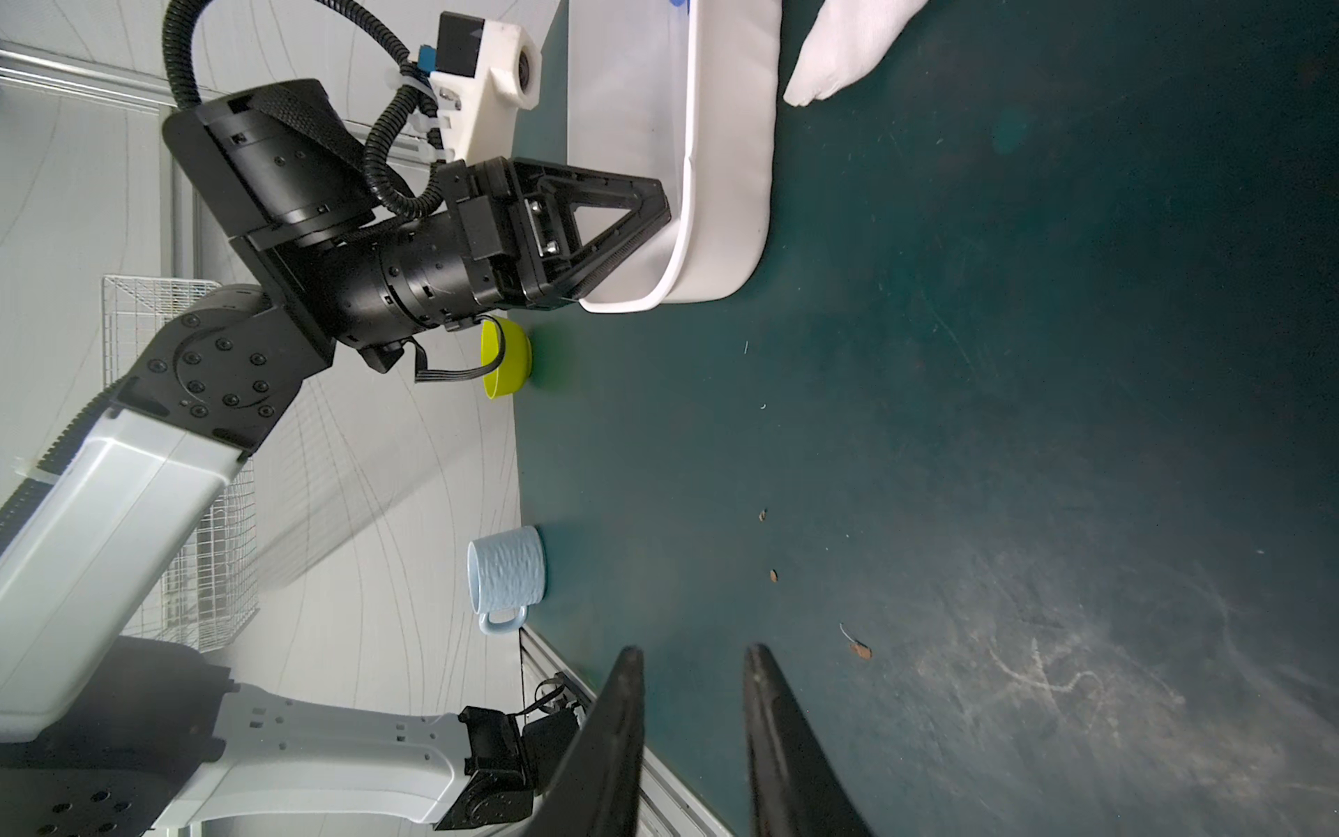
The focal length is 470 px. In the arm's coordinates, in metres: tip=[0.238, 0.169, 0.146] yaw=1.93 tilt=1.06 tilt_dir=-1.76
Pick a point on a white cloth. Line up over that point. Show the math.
White cloth: pixel (858, 27)
Spot straight below the gripper: (1006, 561)
Offset right in the image ≈ -0.047 m
Offset up in the image ≈ 0.204 m
Image right, in the arm's axes = (cos(yaw), sin(yaw)) = (cos(1.93), sin(1.93)) = (-0.352, 0.936)
Image up, in the arm's axes = (-sin(yaw), cos(yaw)) = (-0.936, -0.352)
Move = offset right × image right + offset up × image up = -0.047 × (-0.352, 0.936) + 0.204 × (-0.936, -0.352) = (-0.174, -0.116) m
Target = tip + move = (0.238, 0.169) + (-0.174, -0.116) = (0.064, 0.053) m
Distance to move = √((-0.174)² + (-0.116)²) = 0.209 m
Lined up before the move (within 0.02 m)? 0.209 ≥ 0.02, so no
